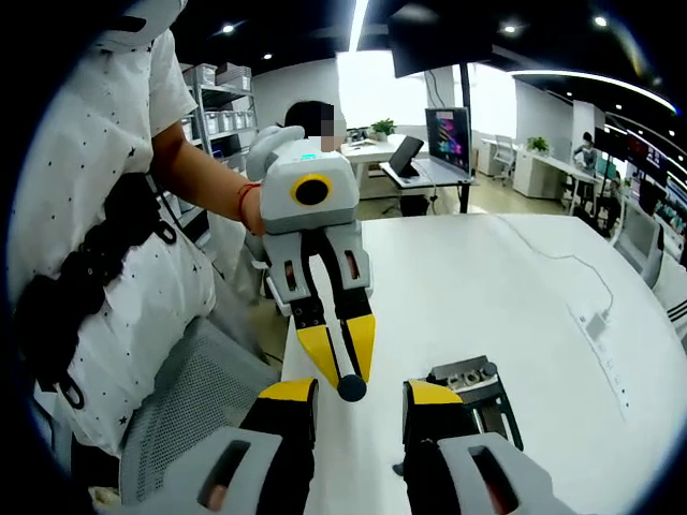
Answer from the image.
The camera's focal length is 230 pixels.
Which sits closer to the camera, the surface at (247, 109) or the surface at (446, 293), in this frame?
It looks like the surface at (446, 293) is nearer.
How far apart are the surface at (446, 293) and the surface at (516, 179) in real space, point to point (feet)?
approx 12.3 ft
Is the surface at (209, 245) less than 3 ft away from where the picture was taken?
No.
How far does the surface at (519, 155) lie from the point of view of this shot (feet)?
Approximately 8.3 ft.
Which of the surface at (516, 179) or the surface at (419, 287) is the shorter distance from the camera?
That's the surface at (419, 287).
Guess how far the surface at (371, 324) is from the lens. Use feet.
Around 0.5 ft.
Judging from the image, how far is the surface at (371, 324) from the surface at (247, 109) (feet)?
Straight line: 11.0 ft.
